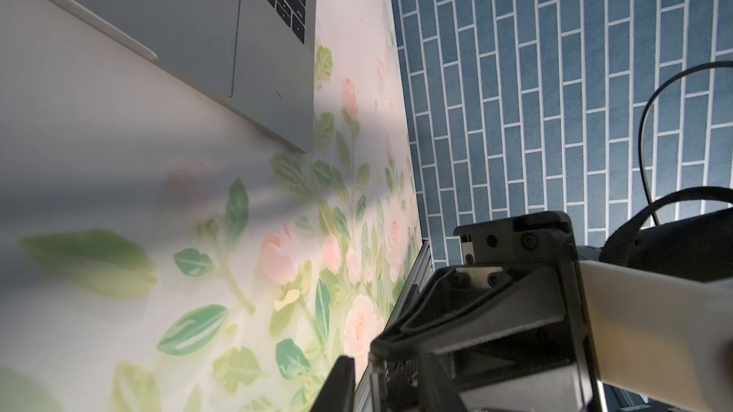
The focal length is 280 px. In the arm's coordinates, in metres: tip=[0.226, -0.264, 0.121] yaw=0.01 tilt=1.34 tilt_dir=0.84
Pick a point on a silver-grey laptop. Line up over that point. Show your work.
Silver-grey laptop: at (205, 1)
Spot straight below the gripper: (158, 345)
Offset right in the picture: about -0.025 m (measured in the arm's xy plane; from this camera angle, the point appears right of the landing spot)
Offset up in the picture: about 0.169 m
Picture right, in the arm's axes = (cos(yaw), sin(yaw)) = (cos(0.01), sin(0.01)) = (1.000, 0.010)
Picture up, in the arm's axes = (-sin(yaw), cos(yaw)) = (-0.010, 1.000)
Move = offset right * picture right + offset up * picture up = -0.025 * (1.000, 0.010) + 0.169 * (-0.010, 1.000) = (-0.027, 0.169) m
Goal = tip + move = (0.226, -0.264) + (-0.027, 0.169) = (0.199, -0.095) m
Length of the move = sqrt((-0.027)^2 + 0.169^2) = 0.171 m
Already lined up (within 0.02 m)? 0.171 >= 0.02, so no
